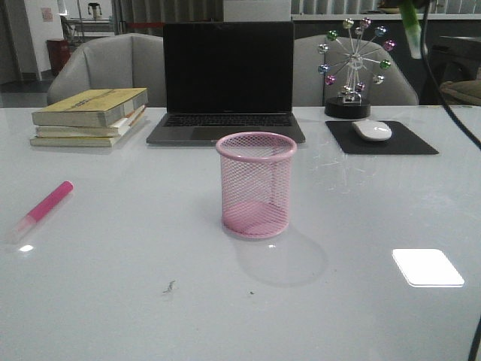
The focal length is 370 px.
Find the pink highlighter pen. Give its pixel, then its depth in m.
(47, 204), 0.461 m
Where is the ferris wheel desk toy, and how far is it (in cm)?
(365, 47), 111.1 cm
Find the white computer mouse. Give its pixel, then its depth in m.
(373, 130), 0.692 m
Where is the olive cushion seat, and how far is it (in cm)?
(461, 92), 158.6 cm
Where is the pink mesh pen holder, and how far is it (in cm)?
(256, 166), 37.9 cm
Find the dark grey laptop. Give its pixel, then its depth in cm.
(221, 78), 87.1 cm
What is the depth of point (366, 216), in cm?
45.8
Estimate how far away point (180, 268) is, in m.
0.369
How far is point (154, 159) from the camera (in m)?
0.636
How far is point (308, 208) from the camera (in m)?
0.475
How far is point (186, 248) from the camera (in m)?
0.399
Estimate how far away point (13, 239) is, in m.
0.410
